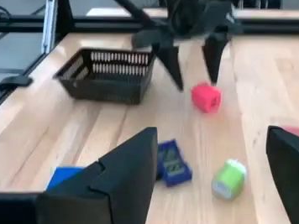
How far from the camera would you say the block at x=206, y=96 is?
43.8 centimetres.
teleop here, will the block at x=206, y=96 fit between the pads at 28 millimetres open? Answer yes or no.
No.
